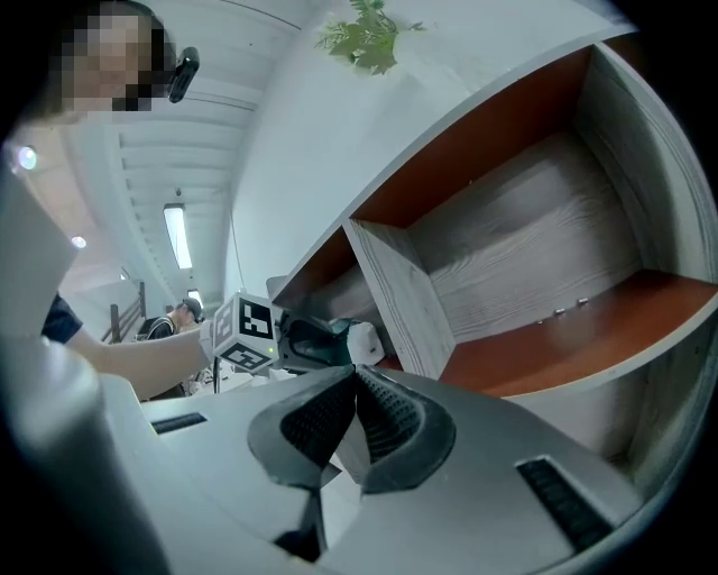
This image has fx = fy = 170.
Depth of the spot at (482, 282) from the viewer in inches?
About 8.0 in.

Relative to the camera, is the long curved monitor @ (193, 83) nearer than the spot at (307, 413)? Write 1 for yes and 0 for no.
I'd need a view that shows the long curved monitor, and this one doesn't.

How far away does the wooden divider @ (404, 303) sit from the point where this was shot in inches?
About 7.1 in.

